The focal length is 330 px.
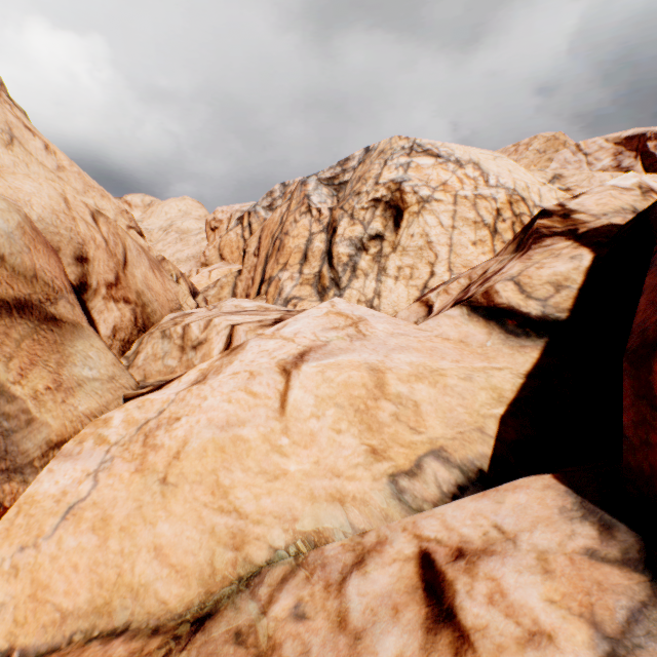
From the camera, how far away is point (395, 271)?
16.6m

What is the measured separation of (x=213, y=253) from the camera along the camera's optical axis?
3828 centimetres

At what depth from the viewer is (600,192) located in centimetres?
730

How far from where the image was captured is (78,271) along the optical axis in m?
8.34

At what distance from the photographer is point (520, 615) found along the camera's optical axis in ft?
6.89

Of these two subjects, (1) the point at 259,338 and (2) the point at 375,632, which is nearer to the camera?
(2) the point at 375,632

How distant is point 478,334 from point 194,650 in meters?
5.58

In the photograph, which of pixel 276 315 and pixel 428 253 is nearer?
pixel 276 315

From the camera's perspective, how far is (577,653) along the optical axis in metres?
1.82

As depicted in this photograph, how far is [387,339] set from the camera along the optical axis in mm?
5945

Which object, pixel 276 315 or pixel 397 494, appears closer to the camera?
pixel 397 494

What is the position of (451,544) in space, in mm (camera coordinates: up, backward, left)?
(-1839, -2795, -1044)

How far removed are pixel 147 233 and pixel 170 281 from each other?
39.7 metres

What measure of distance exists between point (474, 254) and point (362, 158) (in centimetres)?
1094

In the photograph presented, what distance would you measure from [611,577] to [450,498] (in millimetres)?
2028

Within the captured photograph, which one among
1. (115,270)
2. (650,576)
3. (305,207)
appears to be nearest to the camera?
(650,576)

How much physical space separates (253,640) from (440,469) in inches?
105

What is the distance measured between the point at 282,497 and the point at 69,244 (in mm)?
8623

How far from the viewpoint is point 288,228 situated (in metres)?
21.0

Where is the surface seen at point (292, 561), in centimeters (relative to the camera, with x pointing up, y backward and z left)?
(-250, -354, 39)

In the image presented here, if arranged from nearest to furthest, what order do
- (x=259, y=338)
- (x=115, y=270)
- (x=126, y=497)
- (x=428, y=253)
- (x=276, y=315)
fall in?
1. (x=126, y=497)
2. (x=259, y=338)
3. (x=276, y=315)
4. (x=115, y=270)
5. (x=428, y=253)

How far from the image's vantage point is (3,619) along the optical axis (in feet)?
12.5

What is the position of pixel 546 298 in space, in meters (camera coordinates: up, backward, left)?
(0.51, -5.50, -3.65)
